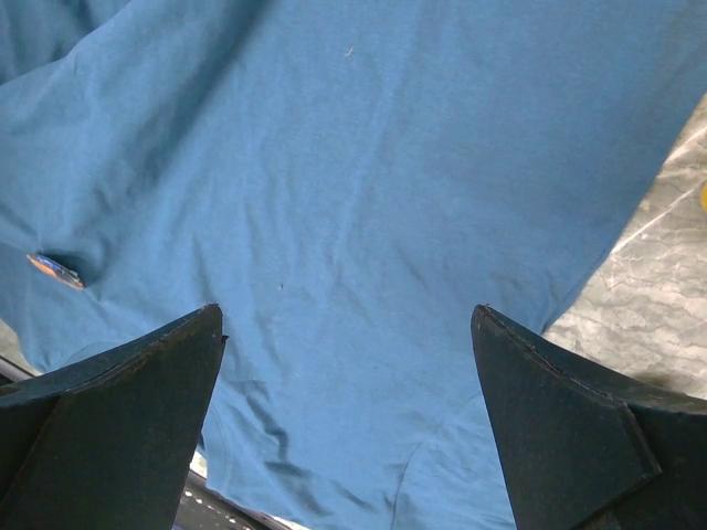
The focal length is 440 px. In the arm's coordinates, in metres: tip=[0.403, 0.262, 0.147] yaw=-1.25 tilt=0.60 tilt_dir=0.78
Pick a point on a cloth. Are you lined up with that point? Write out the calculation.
Cloth: at (347, 171)
Where the gripper would land if lowered straight down: (416, 226)
Gap right in the picture: about -0.043 m
Gap up in the picture: about 0.031 m
Picture right, in the arm's axes = (cos(yaw), sin(yaw)) = (cos(-1.25), sin(-1.25)) = (0.315, -0.949)
Picture up, in the arm's axes = (-sin(yaw), cos(yaw)) = (0.949, 0.315)
Move = gap right * picture right + gap up * picture up = -0.043 * (0.315, -0.949) + 0.031 * (0.949, 0.315) = (0.016, 0.051) m
New position = tip + move = (0.403, 0.262) + (0.016, 0.051) = (0.419, 0.313) m
Distance to move = sqrt(0.016^2 + 0.051^2) = 0.053 m
Lined up (within 0.02 m)? 0.053 >= 0.02, so no
